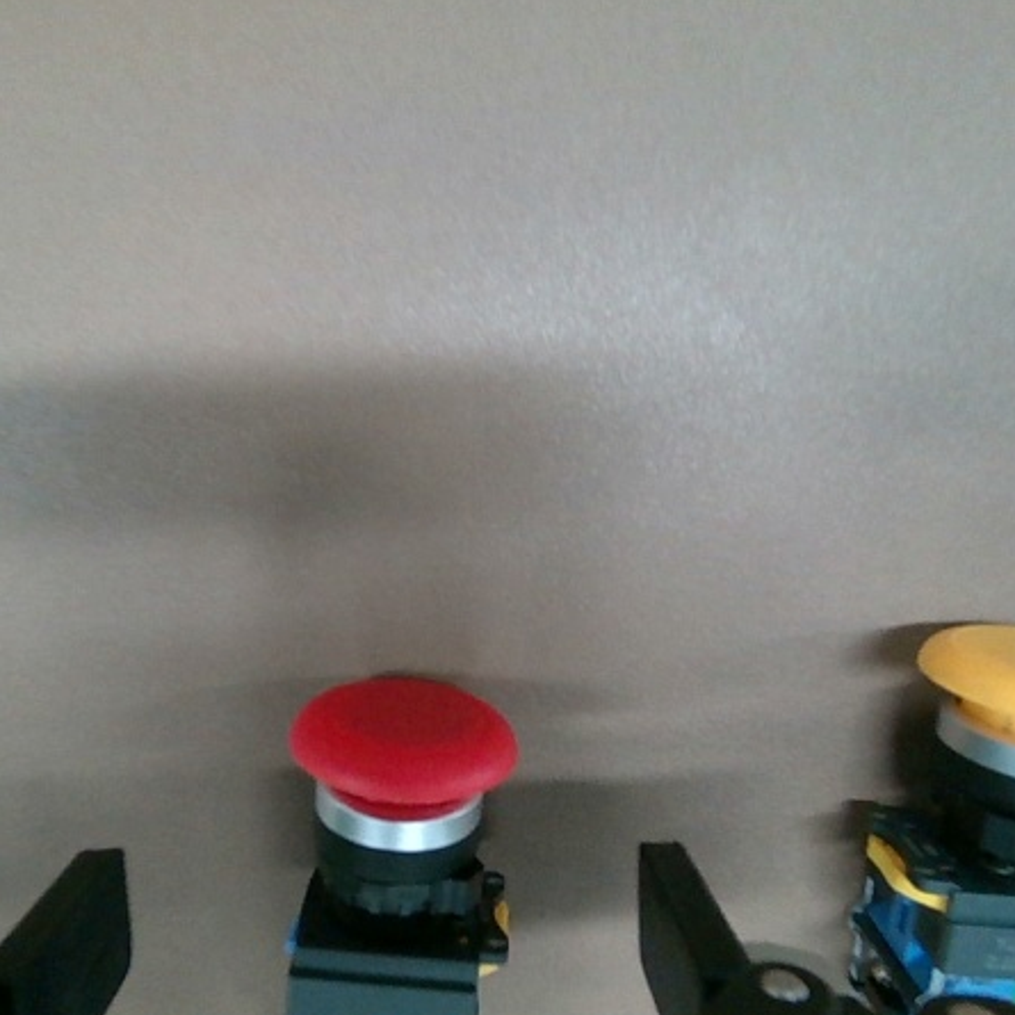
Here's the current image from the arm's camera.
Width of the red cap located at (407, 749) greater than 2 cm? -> yes
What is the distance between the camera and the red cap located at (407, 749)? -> 15 cm
